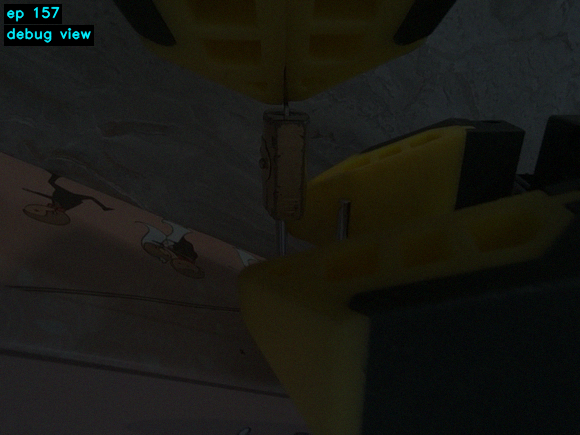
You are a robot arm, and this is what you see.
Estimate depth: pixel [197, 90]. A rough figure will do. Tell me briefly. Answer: Approximately 14 cm.
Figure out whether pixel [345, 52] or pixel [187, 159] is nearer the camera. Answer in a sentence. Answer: Pixel [345, 52] is nearer the lens.
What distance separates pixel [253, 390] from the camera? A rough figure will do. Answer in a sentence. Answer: It's 10 cm away.
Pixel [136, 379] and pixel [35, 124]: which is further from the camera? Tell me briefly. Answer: pixel [35, 124]
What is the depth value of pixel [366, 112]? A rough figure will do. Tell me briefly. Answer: Somewhere near 17 cm.
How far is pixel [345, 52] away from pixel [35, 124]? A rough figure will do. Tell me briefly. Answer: ~11 cm
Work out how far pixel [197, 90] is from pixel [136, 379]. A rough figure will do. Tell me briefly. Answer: Around 10 cm.
